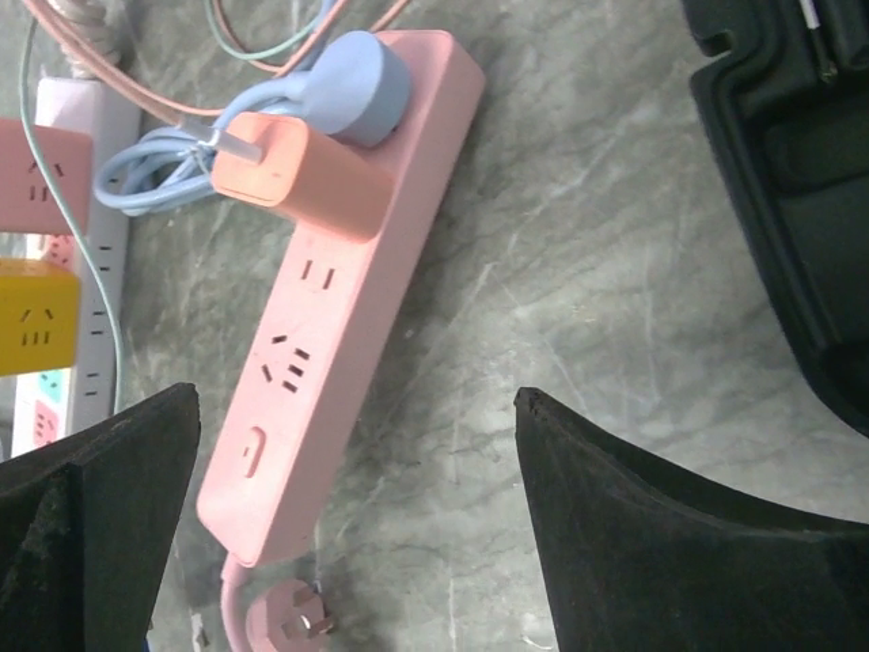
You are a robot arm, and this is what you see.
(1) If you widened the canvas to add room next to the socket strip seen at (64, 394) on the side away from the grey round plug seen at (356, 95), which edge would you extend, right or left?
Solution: Left.
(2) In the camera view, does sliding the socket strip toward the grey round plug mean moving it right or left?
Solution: Right.
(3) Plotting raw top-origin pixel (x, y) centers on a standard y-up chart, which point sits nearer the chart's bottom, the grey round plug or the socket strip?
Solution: The grey round plug.
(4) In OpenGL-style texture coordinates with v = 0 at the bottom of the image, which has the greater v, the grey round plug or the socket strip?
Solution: The grey round plug.
